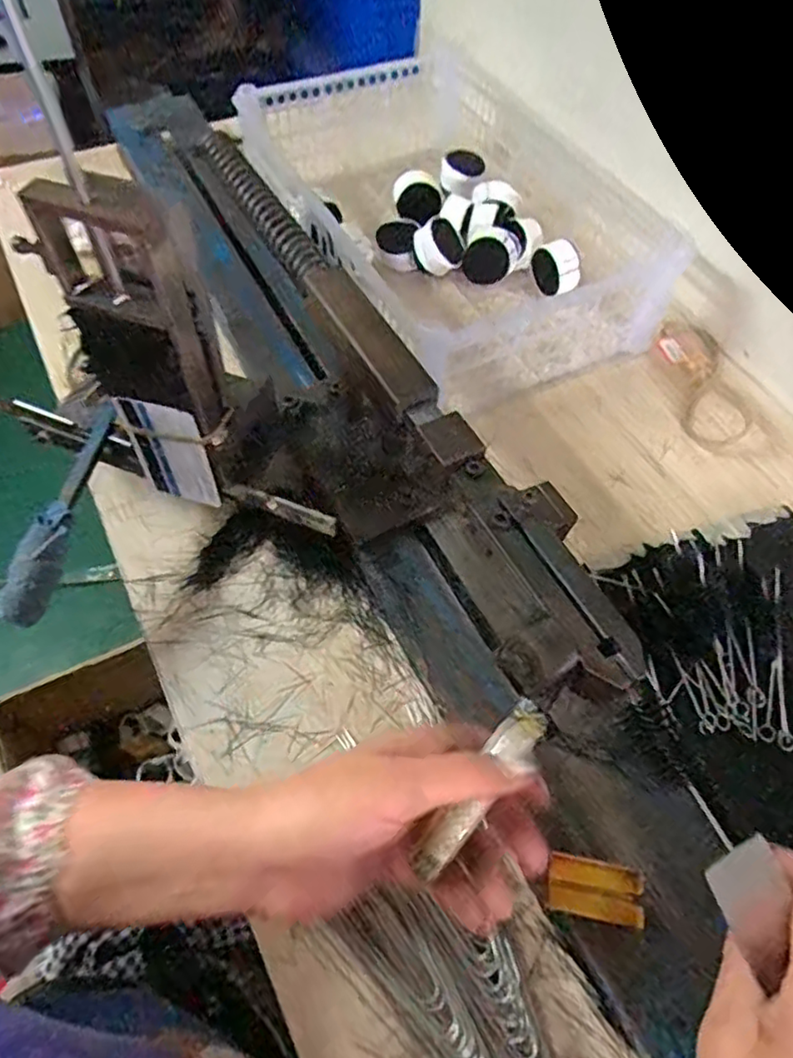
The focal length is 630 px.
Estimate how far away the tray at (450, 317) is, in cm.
63.4
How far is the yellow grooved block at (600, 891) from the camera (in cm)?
34.8
